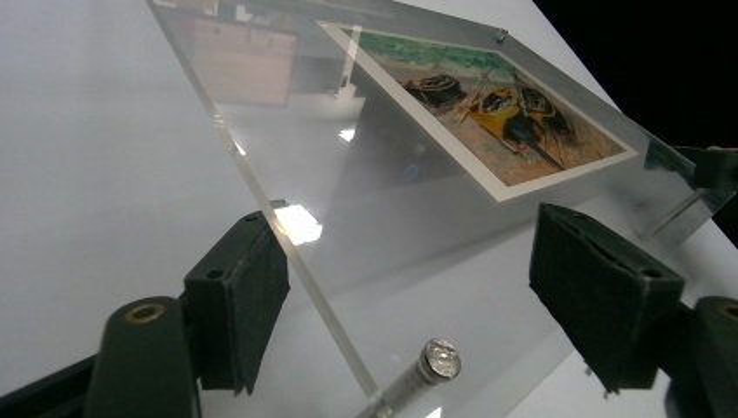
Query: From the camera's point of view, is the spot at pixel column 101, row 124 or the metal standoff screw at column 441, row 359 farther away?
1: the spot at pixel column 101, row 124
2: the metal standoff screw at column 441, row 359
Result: 1
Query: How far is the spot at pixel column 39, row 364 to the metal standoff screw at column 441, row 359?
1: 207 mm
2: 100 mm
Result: 2
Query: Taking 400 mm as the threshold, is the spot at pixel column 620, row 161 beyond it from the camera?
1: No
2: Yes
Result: 1
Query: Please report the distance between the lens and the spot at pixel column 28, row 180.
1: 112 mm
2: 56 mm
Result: 1
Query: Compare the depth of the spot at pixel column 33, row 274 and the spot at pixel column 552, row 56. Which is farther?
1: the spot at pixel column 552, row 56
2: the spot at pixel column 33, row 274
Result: 1
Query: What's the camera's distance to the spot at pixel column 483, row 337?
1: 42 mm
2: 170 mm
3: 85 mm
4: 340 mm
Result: 2
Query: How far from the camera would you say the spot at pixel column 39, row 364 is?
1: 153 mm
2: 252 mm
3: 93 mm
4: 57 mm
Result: 3
